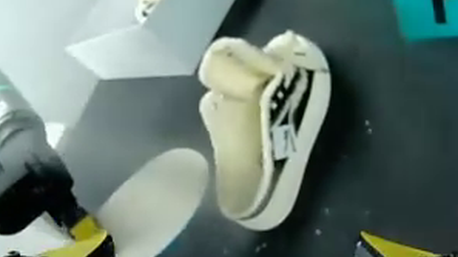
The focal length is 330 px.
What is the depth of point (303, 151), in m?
0.363
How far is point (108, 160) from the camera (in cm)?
61.3
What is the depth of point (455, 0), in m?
0.289
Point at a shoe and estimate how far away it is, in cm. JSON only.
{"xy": [264, 103], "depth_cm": 31.4}
